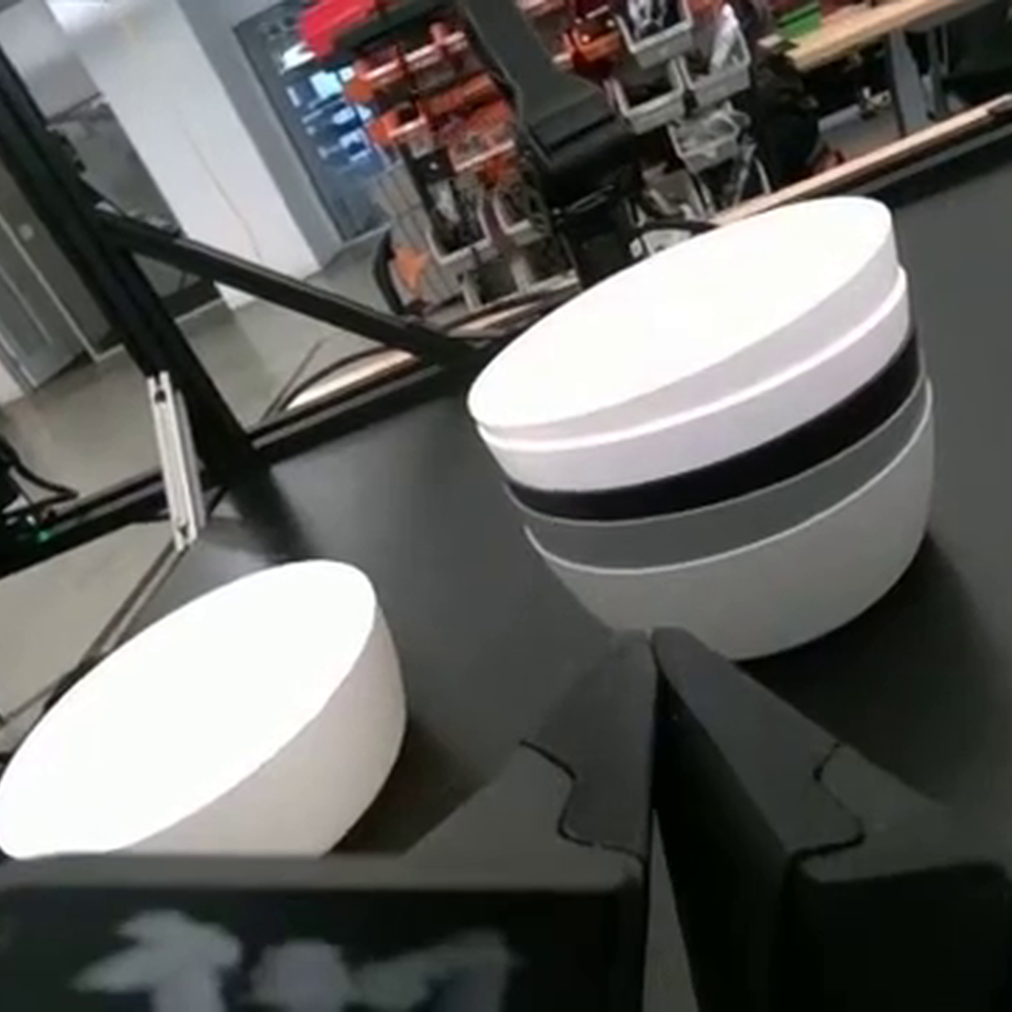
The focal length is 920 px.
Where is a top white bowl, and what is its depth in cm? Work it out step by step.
Pixel: (751, 296)
Opposite edges: (479, 423), (893, 234)
Size in pixels = √((893 − 479)² + (423 − 234)²) = 455 px
True size ≈ 14.0 cm
Distance = focal length × true size / size in pixels = 920 × 14.0 / 455 = 28.3 cm
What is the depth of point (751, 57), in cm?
220.7
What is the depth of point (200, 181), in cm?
484.5
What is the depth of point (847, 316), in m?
0.264
